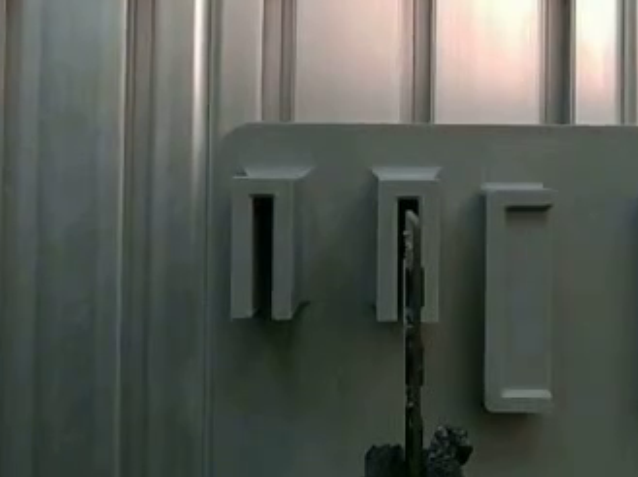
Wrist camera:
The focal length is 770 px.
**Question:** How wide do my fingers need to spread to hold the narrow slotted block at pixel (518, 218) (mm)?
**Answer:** ~17mm

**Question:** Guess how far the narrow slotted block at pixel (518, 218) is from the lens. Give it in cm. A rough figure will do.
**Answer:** ~20cm

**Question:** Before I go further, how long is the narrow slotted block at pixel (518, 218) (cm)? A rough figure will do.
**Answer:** ~6cm

